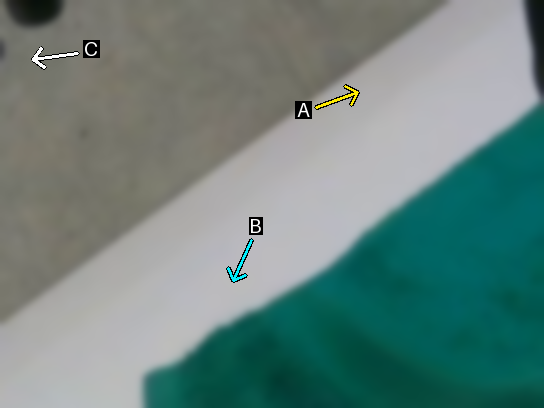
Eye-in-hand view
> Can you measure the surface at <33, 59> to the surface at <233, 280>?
Approximately 0.321m
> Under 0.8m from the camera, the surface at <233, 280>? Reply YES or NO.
YES
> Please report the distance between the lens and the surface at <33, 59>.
Approximately 0.601m
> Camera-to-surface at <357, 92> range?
Approximately 0.613m
